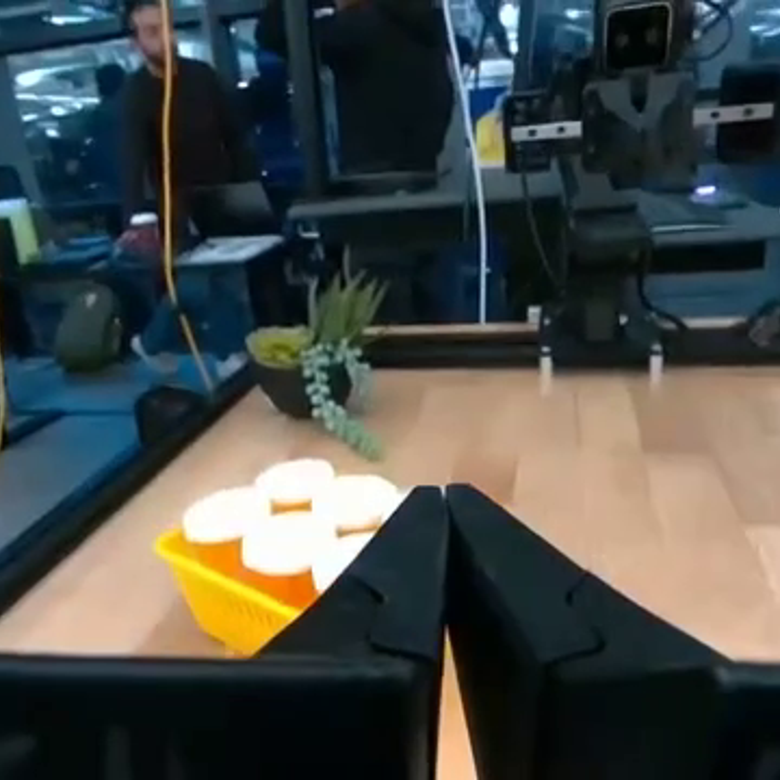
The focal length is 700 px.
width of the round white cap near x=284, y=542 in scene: 4.3 centimeters.
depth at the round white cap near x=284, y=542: 33.3 centimeters.
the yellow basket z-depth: 33.4 centimeters.
